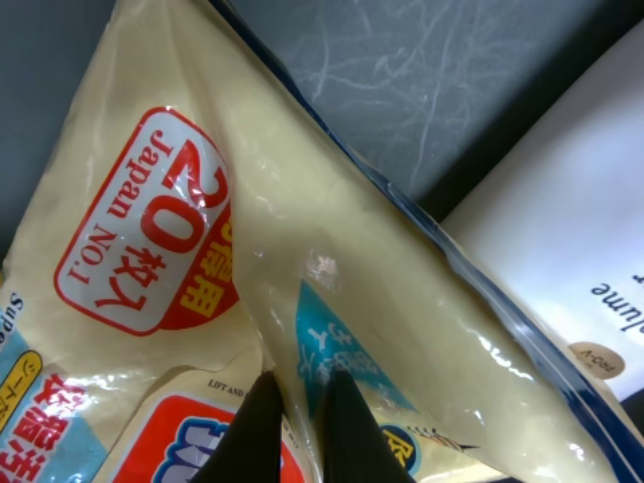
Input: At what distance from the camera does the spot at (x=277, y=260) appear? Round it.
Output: 4 in
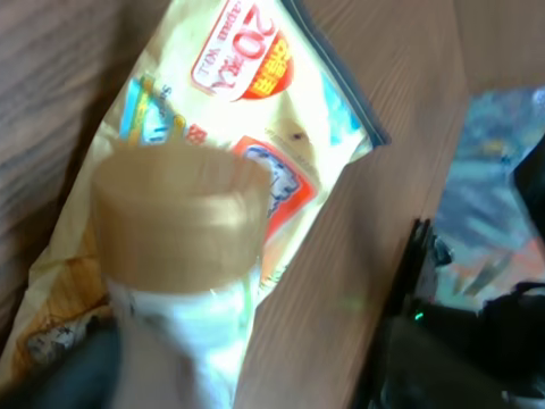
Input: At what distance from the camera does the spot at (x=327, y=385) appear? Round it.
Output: 13 in
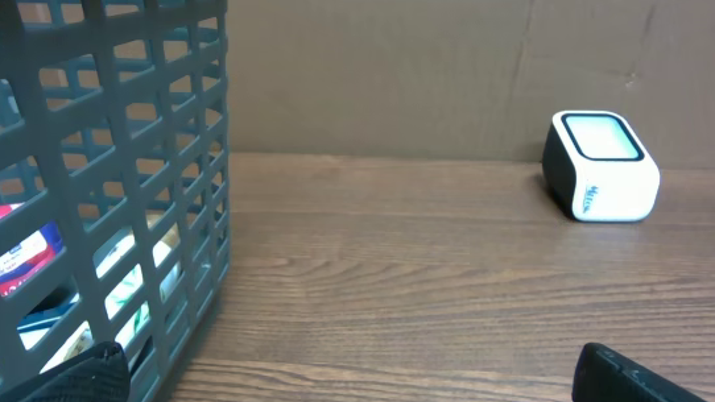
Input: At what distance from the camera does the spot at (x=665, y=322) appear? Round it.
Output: 14 in
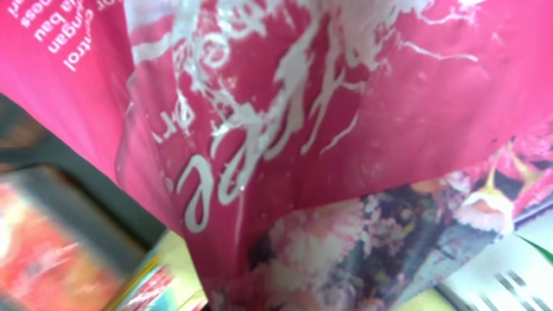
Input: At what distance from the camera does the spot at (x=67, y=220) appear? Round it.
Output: 5 in
